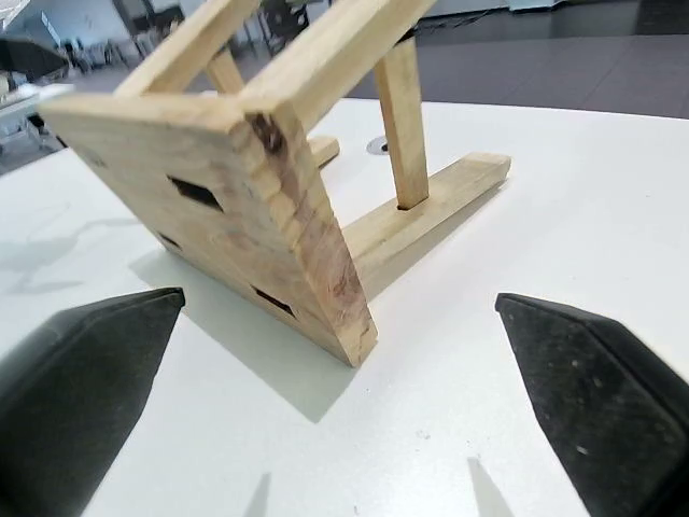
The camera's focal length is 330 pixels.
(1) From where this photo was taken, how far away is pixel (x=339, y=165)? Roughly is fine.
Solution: approx. 40cm
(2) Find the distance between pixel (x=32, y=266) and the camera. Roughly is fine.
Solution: approx. 37cm
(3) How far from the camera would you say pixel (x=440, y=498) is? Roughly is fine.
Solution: approx. 13cm
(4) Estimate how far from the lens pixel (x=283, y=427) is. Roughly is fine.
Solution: approx. 17cm
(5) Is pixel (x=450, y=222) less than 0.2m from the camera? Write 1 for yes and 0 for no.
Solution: 0
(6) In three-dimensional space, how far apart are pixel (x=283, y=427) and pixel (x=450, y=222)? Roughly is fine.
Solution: approx. 20cm
